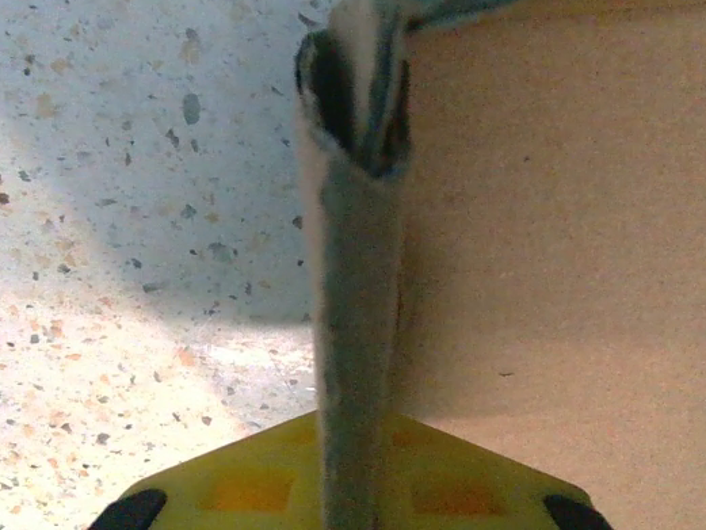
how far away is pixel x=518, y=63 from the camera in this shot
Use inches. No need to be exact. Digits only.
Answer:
4
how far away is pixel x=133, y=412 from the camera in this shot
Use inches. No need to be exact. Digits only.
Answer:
5
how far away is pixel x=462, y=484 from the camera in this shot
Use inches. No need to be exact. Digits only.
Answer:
3
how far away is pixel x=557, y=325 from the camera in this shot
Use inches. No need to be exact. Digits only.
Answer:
4
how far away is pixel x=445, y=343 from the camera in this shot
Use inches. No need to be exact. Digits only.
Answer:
4
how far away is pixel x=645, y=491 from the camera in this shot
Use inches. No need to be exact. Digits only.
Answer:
5
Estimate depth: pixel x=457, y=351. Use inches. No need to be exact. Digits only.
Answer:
4
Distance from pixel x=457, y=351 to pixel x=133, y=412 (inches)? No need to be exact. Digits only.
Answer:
3
